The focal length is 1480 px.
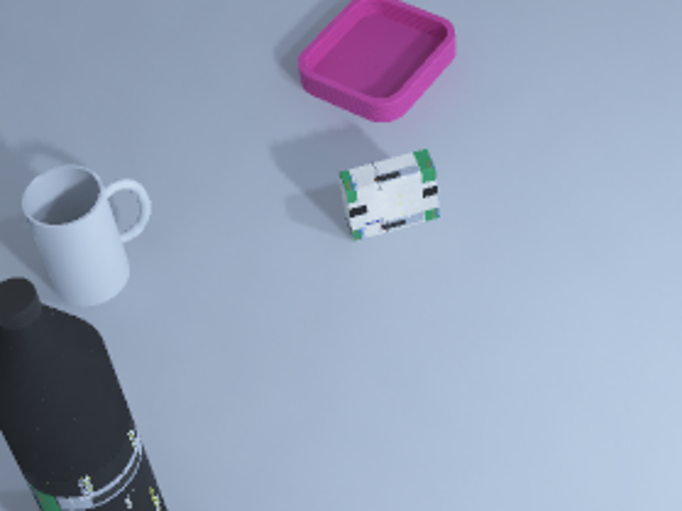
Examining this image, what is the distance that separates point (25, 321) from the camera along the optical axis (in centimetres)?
94.8

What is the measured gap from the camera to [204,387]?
1.268 meters

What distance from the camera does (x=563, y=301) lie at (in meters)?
1.286

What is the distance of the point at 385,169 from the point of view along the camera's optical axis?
4.294 ft

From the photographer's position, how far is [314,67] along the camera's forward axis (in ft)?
4.903

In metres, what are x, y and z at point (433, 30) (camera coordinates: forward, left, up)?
(1.499, -0.095, 0.229)

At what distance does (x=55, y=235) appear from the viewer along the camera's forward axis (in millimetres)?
1258

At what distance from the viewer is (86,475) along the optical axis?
1.043 meters

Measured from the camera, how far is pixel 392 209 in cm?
133.1

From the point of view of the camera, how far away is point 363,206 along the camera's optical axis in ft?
4.323
